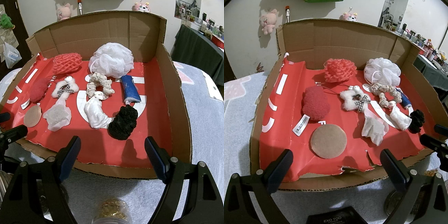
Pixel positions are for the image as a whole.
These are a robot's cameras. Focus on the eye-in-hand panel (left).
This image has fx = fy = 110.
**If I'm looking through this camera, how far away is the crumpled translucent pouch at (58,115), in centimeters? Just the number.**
16.7

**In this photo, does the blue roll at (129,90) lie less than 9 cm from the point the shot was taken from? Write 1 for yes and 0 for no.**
0

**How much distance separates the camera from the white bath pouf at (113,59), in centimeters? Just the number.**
18.5

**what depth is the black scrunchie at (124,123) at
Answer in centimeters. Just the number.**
14.3

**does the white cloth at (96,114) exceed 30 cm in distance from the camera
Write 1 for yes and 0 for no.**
0

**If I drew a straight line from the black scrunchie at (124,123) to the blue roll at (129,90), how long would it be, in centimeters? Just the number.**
7.1

